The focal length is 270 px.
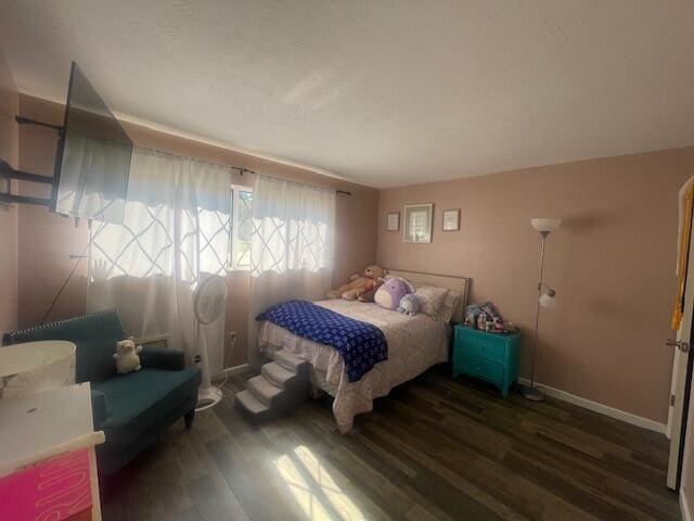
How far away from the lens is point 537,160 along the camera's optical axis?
2.62 meters

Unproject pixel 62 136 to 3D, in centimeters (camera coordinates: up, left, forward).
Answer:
(52, 120, 113)

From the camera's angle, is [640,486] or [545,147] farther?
[545,147]

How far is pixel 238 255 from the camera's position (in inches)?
114

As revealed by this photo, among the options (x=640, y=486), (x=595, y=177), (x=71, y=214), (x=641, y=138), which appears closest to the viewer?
(x=71, y=214)

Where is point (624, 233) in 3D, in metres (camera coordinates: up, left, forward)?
(0.23, -2.43, 2.35)

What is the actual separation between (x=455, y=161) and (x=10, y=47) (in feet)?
10.4

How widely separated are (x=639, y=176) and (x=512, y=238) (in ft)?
3.46

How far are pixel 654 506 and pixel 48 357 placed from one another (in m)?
3.24

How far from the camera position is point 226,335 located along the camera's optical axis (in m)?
2.84

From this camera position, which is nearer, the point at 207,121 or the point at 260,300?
the point at 207,121

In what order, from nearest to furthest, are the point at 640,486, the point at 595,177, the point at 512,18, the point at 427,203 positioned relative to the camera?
1. the point at 512,18
2. the point at 640,486
3. the point at 595,177
4. the point at 427,203

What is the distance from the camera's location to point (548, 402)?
2.61 meters

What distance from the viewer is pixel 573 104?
1.62m

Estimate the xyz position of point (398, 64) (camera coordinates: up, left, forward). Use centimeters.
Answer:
(98, -26, 134)

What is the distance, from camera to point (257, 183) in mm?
2863

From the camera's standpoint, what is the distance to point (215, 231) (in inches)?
103

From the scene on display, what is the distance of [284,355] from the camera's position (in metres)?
2.50

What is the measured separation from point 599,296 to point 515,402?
1.25 meters

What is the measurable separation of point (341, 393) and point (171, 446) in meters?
1.23

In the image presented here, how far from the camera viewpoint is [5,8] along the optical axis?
43.8 inches

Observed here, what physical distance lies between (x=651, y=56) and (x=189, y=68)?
88.3 inches

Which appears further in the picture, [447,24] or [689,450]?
[689,450]
